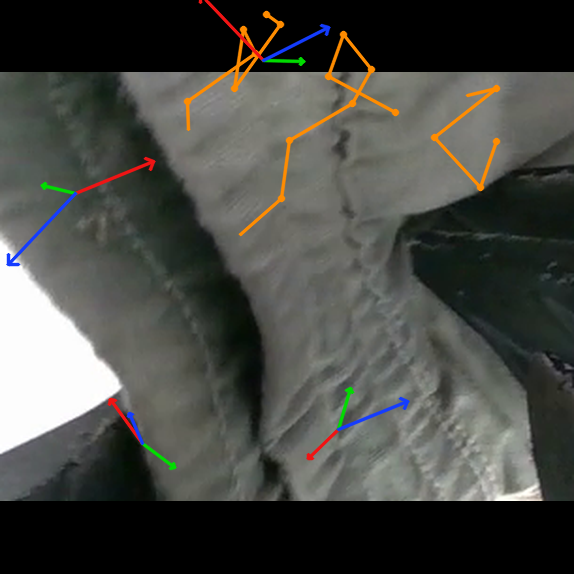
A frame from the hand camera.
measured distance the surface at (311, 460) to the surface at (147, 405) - 3.6 centimeters
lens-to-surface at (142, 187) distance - 10.7 centimeters
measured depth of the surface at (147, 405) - 10.9 centimeters
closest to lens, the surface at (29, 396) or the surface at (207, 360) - The surface at (207, 360)
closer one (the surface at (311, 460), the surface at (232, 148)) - The surface at (232, 148)
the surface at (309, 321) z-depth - 12.5 centimeters
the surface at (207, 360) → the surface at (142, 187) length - 2.9 centimeters
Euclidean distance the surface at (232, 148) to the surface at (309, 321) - 3.3 centimeters
